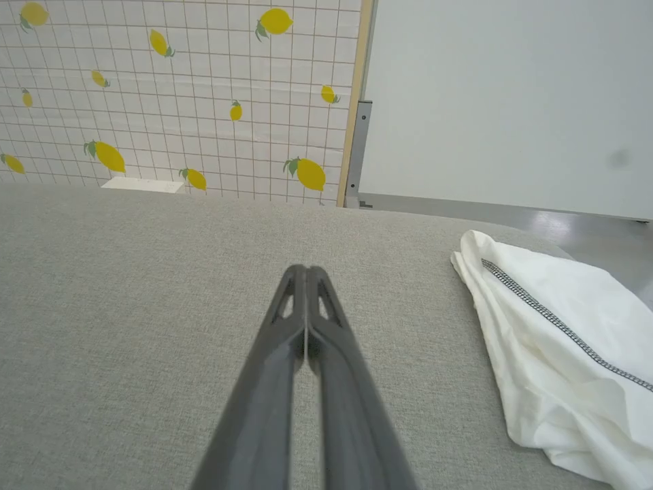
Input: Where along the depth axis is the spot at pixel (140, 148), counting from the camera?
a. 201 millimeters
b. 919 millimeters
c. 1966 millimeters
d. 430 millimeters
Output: b. 919 millimeters
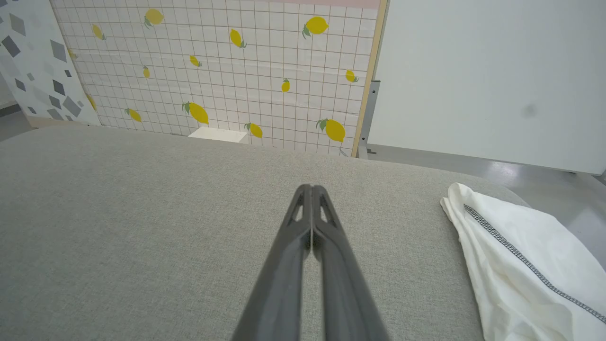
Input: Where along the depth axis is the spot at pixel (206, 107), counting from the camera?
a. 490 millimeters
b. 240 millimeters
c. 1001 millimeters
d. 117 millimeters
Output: c. 1001 millimeters
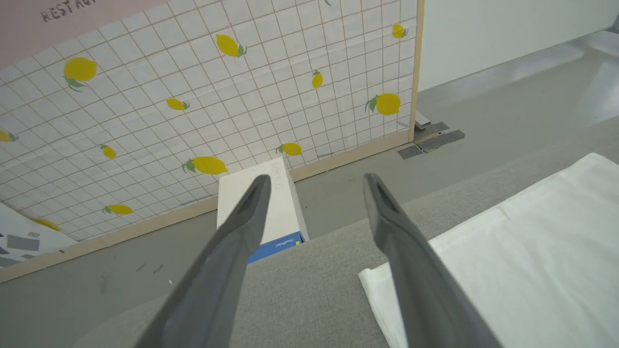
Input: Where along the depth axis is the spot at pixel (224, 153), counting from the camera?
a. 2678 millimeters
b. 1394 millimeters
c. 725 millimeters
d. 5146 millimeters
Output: c. 725 millimeters
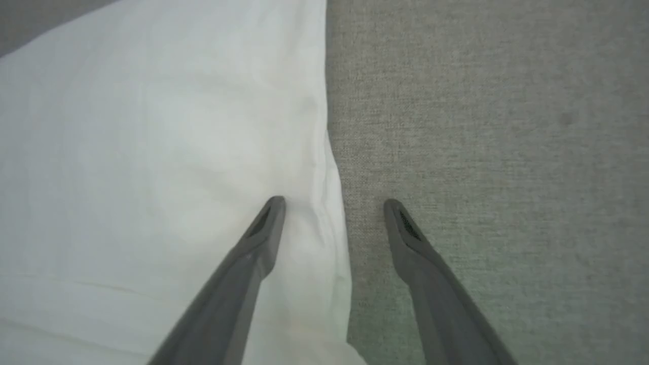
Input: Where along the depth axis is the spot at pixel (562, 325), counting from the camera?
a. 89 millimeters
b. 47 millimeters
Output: a. 89 millimeters
